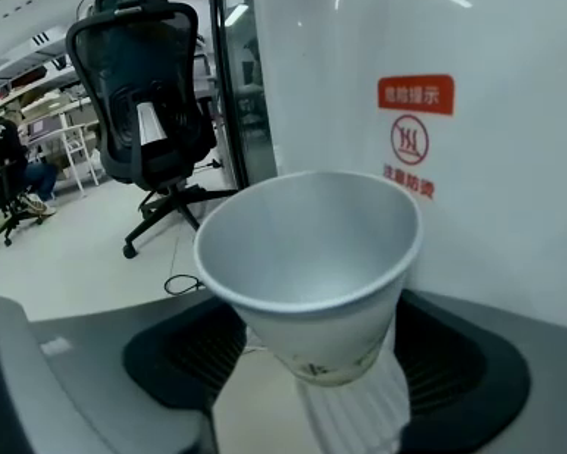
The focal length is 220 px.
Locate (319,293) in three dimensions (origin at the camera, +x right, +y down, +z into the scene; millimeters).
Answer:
(18, 34, 112)

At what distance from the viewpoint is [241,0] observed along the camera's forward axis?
0.451 meters

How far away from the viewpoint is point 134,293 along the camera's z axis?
813 millimetres

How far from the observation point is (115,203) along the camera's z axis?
1.568 meters

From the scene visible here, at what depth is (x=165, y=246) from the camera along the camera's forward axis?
1.045 meters

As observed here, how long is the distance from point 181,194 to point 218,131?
0.412 metres

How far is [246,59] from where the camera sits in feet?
1.785

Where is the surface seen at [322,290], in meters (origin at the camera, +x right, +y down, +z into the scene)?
(0.019, 0.032, 0.112)

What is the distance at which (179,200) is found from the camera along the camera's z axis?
113.4cm

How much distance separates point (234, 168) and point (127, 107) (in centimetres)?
48.7

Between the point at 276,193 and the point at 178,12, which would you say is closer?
the point at 276,193

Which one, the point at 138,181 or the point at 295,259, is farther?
the point at 138,181

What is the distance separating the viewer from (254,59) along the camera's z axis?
0.535 metres

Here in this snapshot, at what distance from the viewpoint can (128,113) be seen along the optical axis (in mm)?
704

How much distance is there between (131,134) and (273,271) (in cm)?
93.2

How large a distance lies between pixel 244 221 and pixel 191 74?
968mm

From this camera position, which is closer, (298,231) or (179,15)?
(298,231)

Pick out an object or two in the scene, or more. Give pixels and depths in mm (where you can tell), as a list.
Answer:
- white paper cup (309,253): 106 mm
- white water dispenser (554,107)
